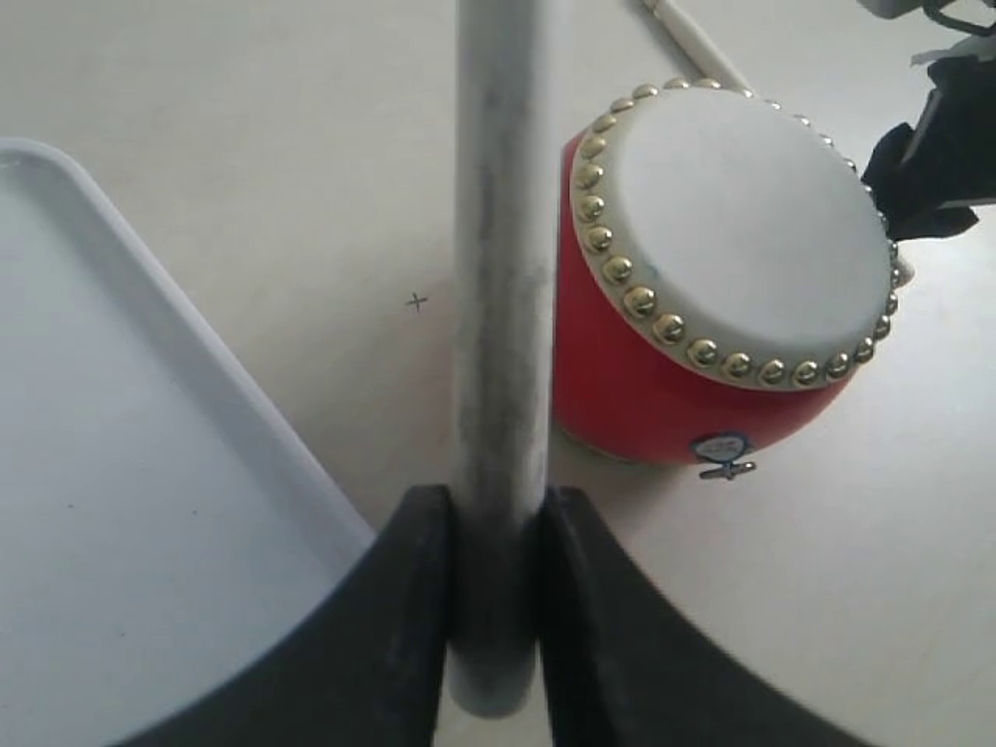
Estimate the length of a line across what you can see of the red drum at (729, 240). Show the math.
Actual size ≈ 14.0 cm
Edges: (719, 474), (736, 92)
Size in the image = √((736 − 719)² + (474 − 92)²) = 382 px
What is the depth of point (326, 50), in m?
0.38
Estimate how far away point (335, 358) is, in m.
0.31
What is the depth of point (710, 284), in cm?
23.9
